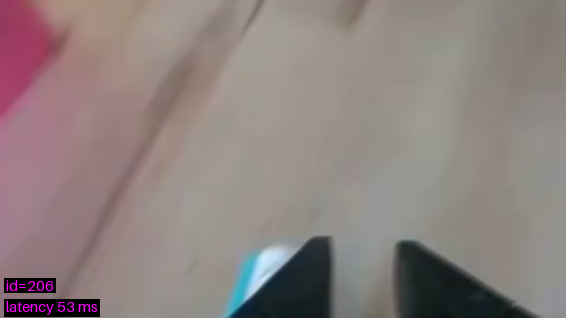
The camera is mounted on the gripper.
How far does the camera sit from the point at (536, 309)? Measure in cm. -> 14.8
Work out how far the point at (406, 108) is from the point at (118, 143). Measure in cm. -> 11.3
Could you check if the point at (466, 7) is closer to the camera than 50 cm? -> yes
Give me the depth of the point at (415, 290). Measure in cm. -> 8.4
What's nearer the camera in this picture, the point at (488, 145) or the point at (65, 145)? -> point at (488, 145)
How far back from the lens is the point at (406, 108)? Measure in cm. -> 18.8
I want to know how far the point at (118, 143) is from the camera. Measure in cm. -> 20.9
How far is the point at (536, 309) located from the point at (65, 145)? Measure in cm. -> 18.3
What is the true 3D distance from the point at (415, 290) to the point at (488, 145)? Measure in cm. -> 10.6
